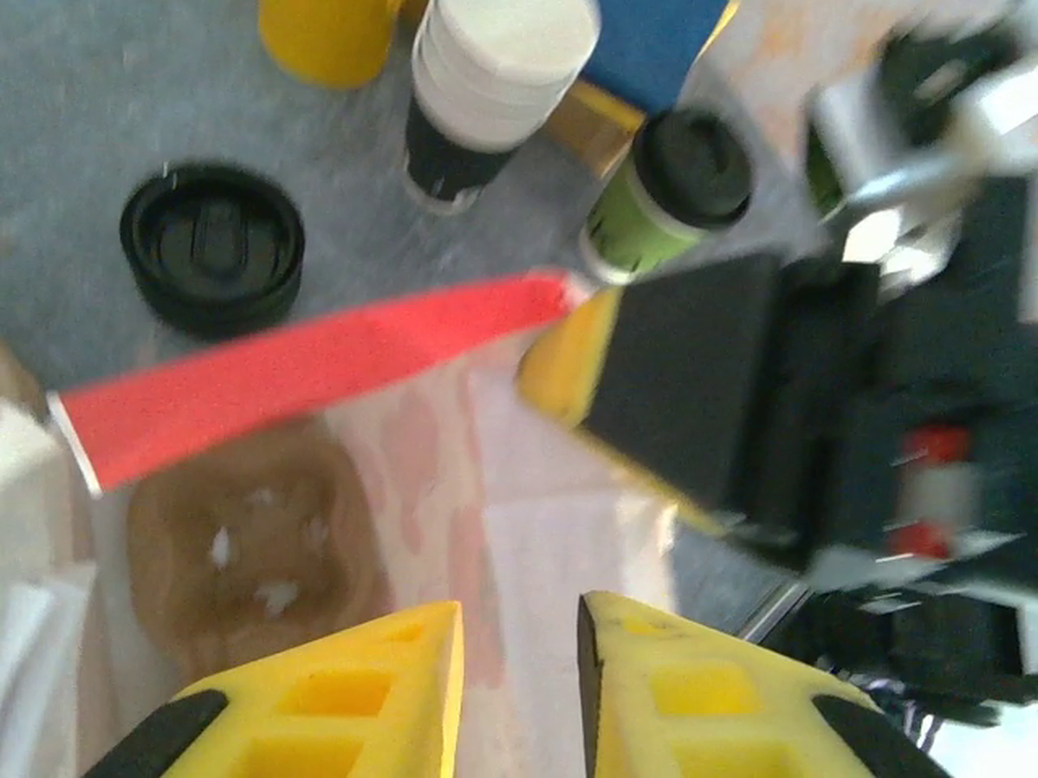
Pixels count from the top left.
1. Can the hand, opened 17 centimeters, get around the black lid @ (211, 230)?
Yes.
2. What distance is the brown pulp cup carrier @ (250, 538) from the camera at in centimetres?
About 33.4 centimeters.
